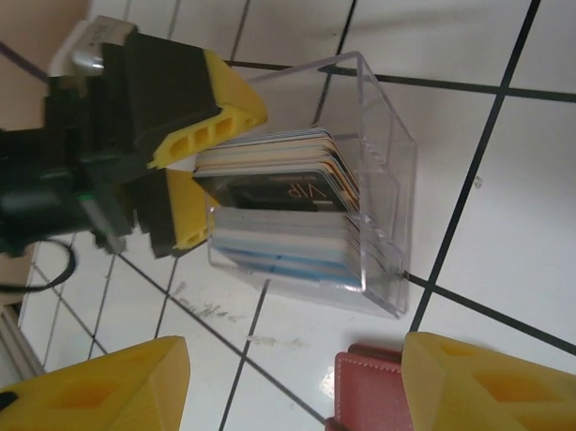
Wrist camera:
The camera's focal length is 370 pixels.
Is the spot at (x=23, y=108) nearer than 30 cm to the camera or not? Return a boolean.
False

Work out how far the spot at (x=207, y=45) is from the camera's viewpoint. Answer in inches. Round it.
12 in

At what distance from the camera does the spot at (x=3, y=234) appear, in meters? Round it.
0.17 m

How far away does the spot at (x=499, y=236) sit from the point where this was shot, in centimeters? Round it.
17 cm

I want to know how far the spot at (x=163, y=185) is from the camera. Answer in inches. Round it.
10 in

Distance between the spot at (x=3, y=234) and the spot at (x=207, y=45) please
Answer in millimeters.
218 mm

